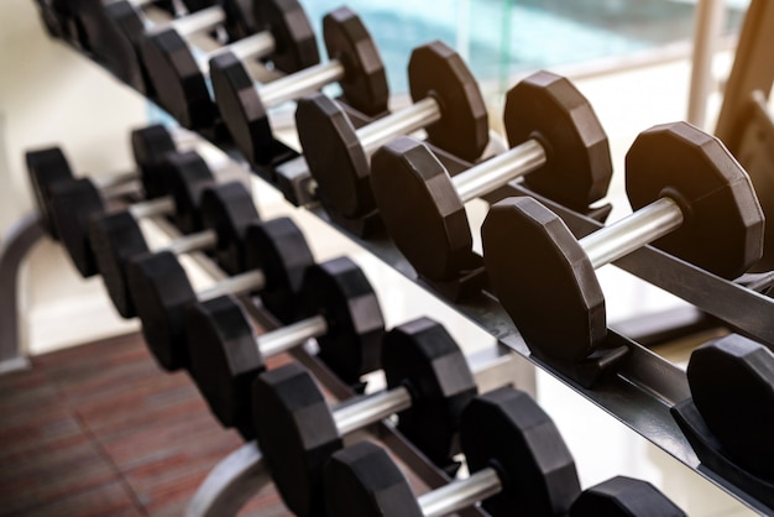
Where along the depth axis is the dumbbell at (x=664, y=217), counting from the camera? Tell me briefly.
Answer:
The camera is 5.0 ft from the dumbbell at (x=664, y=217).
